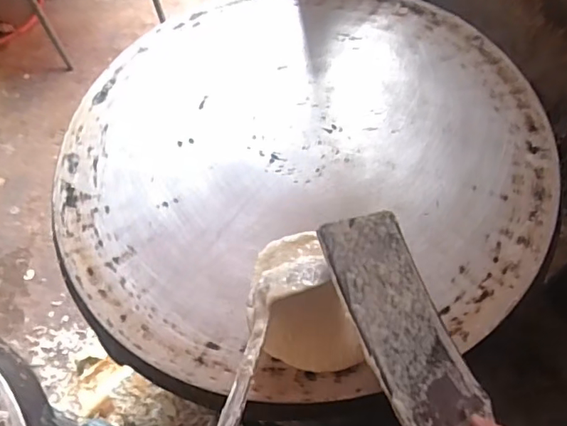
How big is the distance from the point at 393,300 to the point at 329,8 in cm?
51.1

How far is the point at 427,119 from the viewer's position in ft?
2.266

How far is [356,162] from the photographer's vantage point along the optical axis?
2.174 ft

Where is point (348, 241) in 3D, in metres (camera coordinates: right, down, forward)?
(0.061, 0.027, 0.495)

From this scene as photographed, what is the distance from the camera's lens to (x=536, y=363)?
128.6cm

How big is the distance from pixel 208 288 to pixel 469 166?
1.162 feet

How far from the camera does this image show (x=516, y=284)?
57.1 cm

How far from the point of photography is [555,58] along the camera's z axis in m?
0.908

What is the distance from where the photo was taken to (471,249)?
59.4 cm

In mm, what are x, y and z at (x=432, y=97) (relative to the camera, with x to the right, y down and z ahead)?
(202, -157, 712)

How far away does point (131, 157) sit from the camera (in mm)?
707

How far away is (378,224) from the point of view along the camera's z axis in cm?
52.4

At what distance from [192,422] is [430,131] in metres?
0.778

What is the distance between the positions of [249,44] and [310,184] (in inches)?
10.66

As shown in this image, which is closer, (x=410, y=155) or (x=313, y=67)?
(x=410, y=155)

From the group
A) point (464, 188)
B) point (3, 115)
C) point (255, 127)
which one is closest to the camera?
point (464, 188)

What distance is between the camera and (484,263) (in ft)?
1.918

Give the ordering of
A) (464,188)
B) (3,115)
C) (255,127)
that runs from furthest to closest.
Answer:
(3,115) → (255,127) → (464,188)

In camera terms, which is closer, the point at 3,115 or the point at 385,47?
the point at 385,47

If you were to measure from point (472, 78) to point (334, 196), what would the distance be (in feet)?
0.897

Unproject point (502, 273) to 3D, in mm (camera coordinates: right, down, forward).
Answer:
(246, 67, 578)

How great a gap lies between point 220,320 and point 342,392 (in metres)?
0.153
